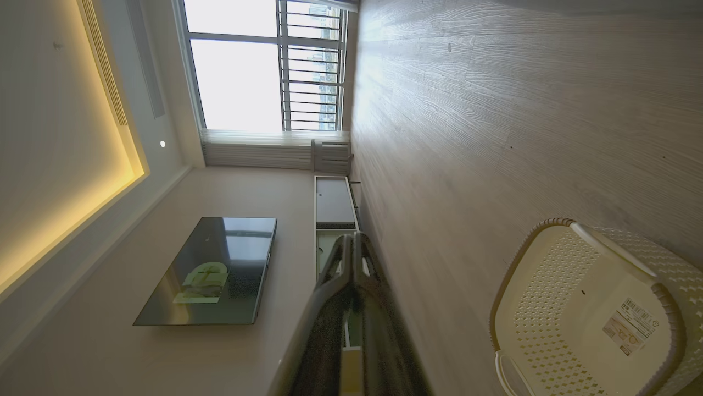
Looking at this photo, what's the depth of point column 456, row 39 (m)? 0.947 metres
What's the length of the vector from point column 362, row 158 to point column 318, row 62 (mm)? 1819 millimetres
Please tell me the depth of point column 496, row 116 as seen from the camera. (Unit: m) 0.743 metres
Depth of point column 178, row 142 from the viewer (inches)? 154.5 inches
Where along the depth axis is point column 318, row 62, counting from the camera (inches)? 149.0 inches
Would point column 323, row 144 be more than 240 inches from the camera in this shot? no
